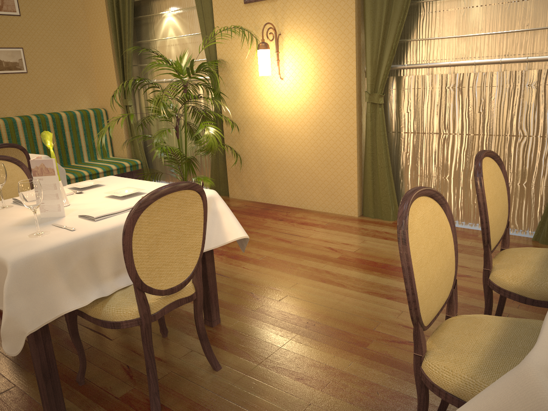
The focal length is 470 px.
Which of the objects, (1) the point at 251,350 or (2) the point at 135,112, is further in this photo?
(2) the point at 135,112

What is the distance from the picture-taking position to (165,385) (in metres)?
2.17

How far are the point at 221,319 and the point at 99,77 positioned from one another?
487 centimetres

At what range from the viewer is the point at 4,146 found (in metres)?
3.57

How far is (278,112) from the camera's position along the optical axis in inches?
186

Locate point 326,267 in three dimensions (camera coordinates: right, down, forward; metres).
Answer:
(0.37, 0.44, 3.34)

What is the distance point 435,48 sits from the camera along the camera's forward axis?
12.7ft

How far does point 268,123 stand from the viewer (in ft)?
15.8

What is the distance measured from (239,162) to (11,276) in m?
3.64

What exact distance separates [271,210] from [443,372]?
3495mm

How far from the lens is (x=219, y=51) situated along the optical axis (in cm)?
500

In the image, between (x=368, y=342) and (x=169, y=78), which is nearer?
(x=368, y=342)

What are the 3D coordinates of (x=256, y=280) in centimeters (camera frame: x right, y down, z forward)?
(-12, 51, 321)

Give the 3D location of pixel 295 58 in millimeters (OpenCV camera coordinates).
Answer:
(203, -1378, 4435)

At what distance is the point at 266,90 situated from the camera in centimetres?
474

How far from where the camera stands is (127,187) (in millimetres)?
2637

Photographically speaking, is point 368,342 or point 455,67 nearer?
point 368,342

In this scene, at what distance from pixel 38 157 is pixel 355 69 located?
2768 millimetres

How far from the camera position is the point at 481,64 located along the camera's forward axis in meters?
3.63

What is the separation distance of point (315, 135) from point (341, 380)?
2.80m

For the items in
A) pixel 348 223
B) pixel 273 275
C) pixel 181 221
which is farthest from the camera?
pixel 348 223

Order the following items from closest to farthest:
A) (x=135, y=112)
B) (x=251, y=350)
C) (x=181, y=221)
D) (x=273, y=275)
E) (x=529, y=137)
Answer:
(x=181, y=221), (x=251, y=350), (x=273, y=275), (x=529, y=137), (x=135, y=112)

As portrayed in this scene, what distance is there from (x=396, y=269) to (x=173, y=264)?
70.7 inches
